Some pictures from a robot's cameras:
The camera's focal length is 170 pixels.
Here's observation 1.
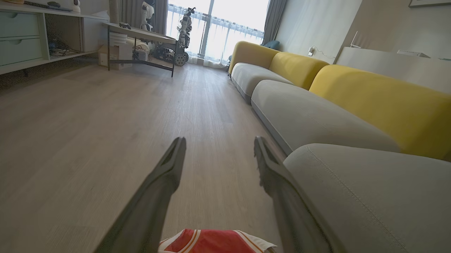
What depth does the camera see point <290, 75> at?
about 2.15m
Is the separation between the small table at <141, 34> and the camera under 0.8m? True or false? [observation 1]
false
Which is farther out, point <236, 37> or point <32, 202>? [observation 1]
point <236, 37>
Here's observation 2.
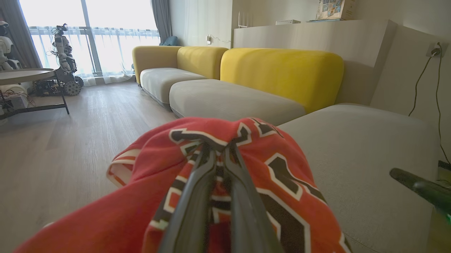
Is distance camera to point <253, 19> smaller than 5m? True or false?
true
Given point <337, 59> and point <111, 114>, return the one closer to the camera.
point <337, 59>
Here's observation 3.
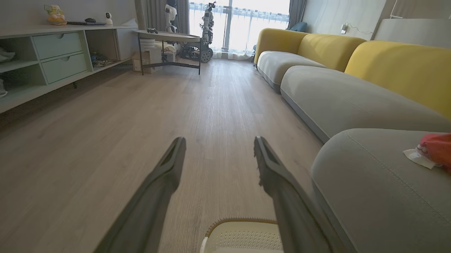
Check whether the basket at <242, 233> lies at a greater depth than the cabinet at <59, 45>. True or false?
false
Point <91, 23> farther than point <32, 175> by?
about 0.93m
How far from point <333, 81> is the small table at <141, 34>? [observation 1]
about 1.96m
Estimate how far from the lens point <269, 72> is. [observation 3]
about 2.05m
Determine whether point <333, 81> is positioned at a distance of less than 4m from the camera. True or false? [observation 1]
true
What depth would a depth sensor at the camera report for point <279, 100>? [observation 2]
about 1.13m
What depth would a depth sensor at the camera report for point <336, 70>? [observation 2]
about 1.09m
